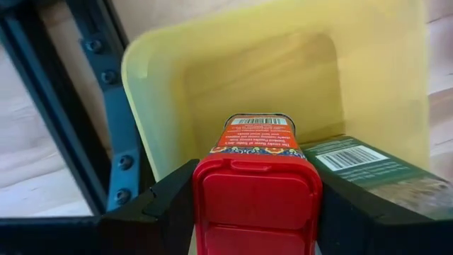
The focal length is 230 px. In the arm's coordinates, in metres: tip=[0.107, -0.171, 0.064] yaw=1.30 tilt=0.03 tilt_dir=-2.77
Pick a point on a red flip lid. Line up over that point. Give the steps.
Red flip lid: at (257, 197)
Where the gripper would land: (249, 169)
Gap right in the picture ≈ 0.001 m
Gap up in the picture ≈ 0.007 m, after correcting for the viewing angle (in raw pixels, the point is below the landing spot)
Picture right, in the arm's axes = (cos(yaw), sin(yaw)) = (cos(1.30), sin(1.30)) = (0.267, 0.964)
Picture up, in the arm's axes = (-sin(yaw), cos(yaw)) = (-0.964, 0.267)
Move = gap right × picture right + gap up × picture up = 0.001 × (0.267, 0.964) + 0.007 × (-0.964, 0.267) = (-0.006, 0.003) m
Goal = tip + move = (0.107, -0.171) + (-0.006, 0.003) = (0.101, -0.168) m
Length of the move = √((-0.006)² + 0.003²) = 0.007 m
Already lined up (within 0.02 m)? 0.007 < 0.02, so yes
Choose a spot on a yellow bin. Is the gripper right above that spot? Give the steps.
Yellow bin: at (233, 49)
Where the gripper would land: (249, 169)
Gap right in the picture ≈ -0.007 m
Gap up in the picture ≈ 0.056 m
Picture right, in the arm's axes = (cos(yaw), sin(yaw)) = (cos(1.30), sin(1.30)) = (0.267, 0.964)
Picture up, in the arm's axes = (-sin(yaw), cos(yaw)) = (-0.964, 0.267)
Move = gap right × picture right + gap up × picture up = -0.007 × (0.267, 0.964) + 0.056 × (-0.964, 0.267) = (-0.056, 0.008) m
Goal = tip + move = (0.107, -0.171) + (-0.056, 0.008) = (0.051, -0.163) m
Length of the move = √((-0.056)² + 0.008²) = 0.057 m
Lined up (within 0.02 m)? 0.057 ≥ 0.02, so no
